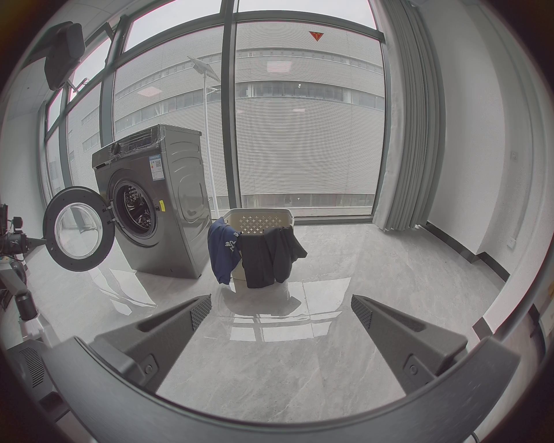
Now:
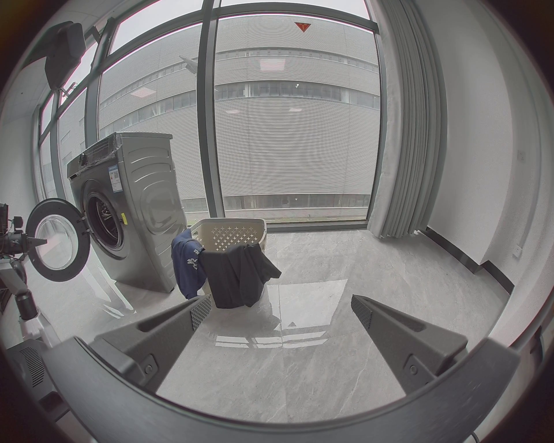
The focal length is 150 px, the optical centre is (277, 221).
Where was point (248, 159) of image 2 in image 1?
[266, 157]
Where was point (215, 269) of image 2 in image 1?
[250, 251]
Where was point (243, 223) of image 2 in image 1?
[268, 213]
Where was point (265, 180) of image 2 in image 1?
[281, 177]
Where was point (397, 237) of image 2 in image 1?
[400, 230]
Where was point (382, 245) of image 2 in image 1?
[386, 236]
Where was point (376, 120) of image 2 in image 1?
[380, 123]
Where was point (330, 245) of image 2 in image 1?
[340, 236]
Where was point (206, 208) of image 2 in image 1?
[224, 202]
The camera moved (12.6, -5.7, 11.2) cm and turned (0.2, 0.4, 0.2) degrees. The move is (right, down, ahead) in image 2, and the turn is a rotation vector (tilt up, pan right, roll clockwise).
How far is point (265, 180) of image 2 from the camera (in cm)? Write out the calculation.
Same point in image 1: (281, 177)
Lens distortion: small
With the camera's turn undone = (281, 177) rotated by (-0.2, -0.4, -0.2) degrees = (280, 178)
Shift in x = 280 - 265 = 15 px
Pixels from centre = 280 - 277 = 3 px
Depth = (focal length * move right - pixels from centre * move ahead) / shift = (150 * 12.6 - 3 * 11.2) / 15 = (1890 - 33.6) / 15 = 1856.4 / 15 = 123.8 cm
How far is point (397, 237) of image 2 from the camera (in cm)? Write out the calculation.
Same point in image 1: (400, 230)
Lens distortion: too large to triangulate
Estimated depth ≈ 117.4 cm
